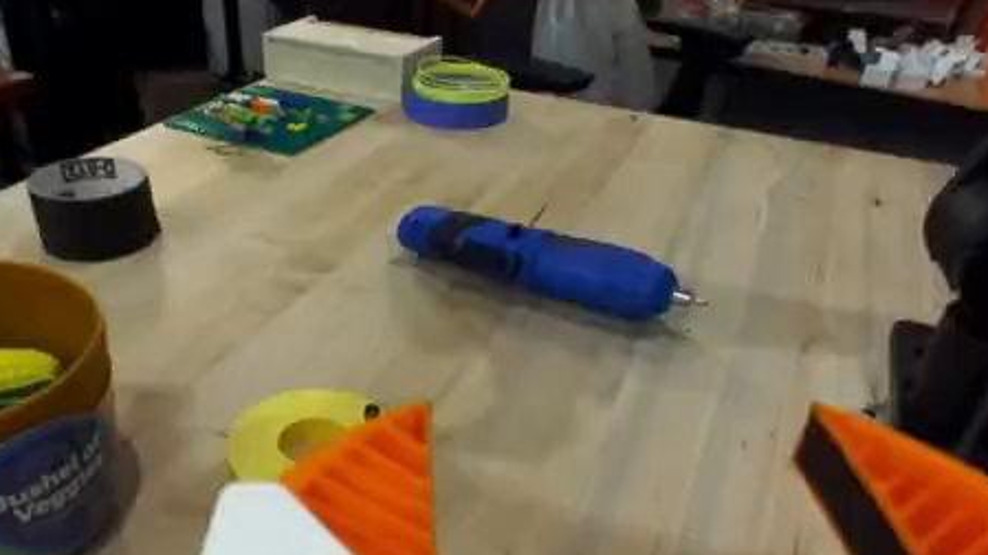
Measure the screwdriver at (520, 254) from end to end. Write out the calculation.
True span ≈ 22.4 cm
Edges: (401, 222), (699, 303)
Span in the image = sqrt((699 - 401)^2 + (303 - 222)^2) = 309 px
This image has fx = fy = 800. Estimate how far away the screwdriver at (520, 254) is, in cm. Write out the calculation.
Distance from the camera = focal length * true span / span in the image = 800 * 22.4 / 309 = 58.0 cm
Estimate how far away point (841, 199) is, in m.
0.746
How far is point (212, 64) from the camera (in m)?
2.353
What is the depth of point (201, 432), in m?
0.439
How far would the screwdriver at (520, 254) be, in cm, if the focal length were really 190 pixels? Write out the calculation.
Distance from the camera = focal length * true span / span in the image = 190 * 22.4 / 309 = 13.8 cm
